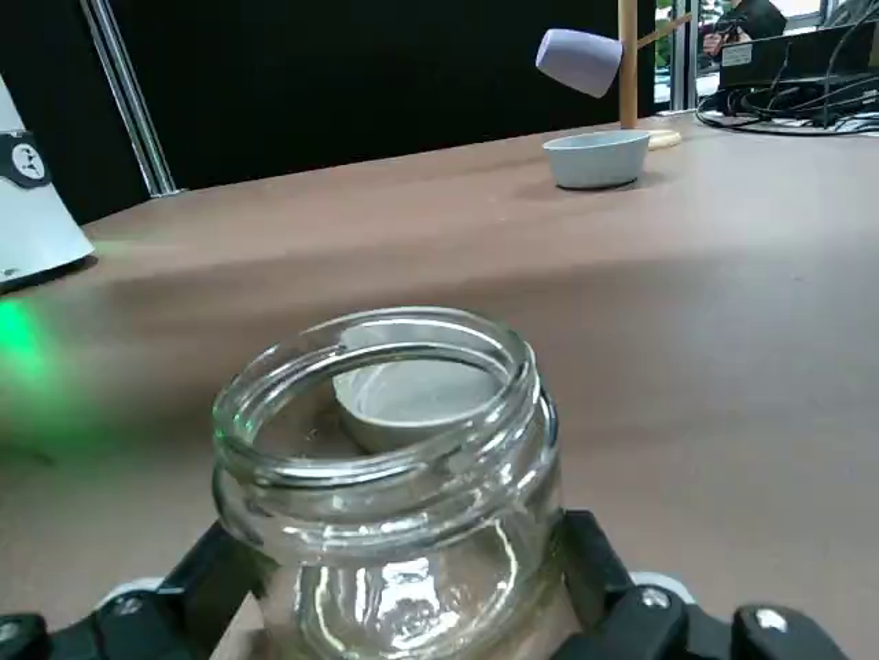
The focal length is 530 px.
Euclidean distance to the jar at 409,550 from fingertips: 4.8 cm.
